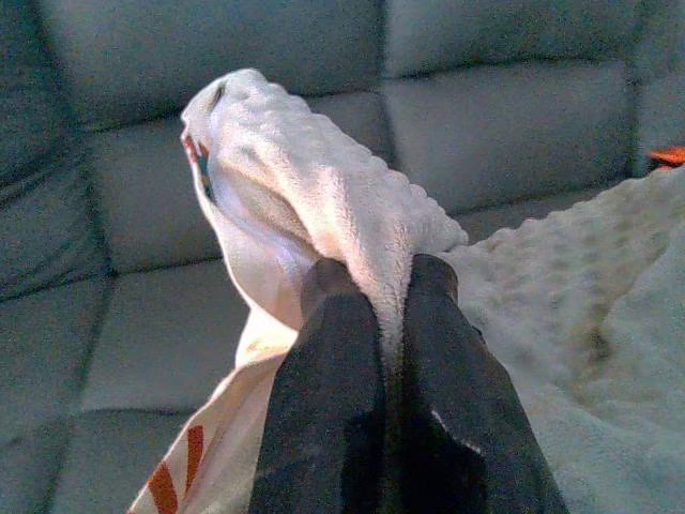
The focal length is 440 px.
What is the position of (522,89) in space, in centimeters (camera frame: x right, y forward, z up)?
(35.4, 86.6, 33.6)

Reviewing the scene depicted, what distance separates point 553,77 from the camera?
0.880 m

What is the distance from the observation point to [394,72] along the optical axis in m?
0.833

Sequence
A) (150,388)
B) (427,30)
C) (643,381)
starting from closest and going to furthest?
1. (643,381)
2. (150,388)
3. (427,30)

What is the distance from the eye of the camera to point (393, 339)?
2.90 inches

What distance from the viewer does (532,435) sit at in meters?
0.060

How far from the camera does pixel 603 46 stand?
2.956ft

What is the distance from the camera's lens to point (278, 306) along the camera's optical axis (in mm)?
112

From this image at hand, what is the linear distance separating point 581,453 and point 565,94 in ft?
3.191

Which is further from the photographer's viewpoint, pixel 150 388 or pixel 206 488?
pixel 150 388

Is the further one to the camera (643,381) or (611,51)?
(611,51)

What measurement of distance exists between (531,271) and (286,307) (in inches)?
2.99

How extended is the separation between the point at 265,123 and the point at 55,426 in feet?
1.787

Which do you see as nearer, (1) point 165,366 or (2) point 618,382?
(2) point 618,382

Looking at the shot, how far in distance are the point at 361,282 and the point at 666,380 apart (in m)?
0.070

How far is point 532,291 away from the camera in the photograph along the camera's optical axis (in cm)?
12.5

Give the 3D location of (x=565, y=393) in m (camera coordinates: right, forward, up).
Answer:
(0.049, 0.096, -0.030)

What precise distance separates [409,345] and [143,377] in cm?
58.6

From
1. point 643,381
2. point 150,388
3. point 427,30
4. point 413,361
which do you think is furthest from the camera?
point 427,30

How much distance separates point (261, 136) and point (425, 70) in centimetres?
80.6

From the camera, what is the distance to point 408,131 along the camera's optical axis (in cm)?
84.4

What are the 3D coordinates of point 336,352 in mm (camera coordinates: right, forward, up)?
(-1, 65, -14)

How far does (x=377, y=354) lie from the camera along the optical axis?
0.215 feet
